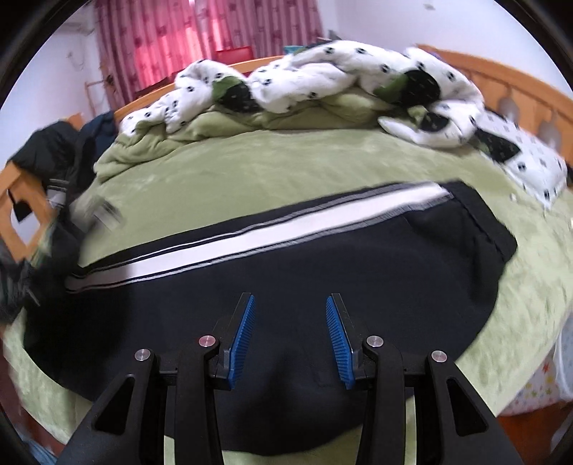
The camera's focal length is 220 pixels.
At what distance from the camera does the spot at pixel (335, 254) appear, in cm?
approximately 23.8 cm

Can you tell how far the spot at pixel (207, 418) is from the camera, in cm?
approximately 4.0 cm

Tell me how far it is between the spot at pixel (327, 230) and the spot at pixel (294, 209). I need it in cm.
approximately 5.9 cm

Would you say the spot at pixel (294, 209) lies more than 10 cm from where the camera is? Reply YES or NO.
YES

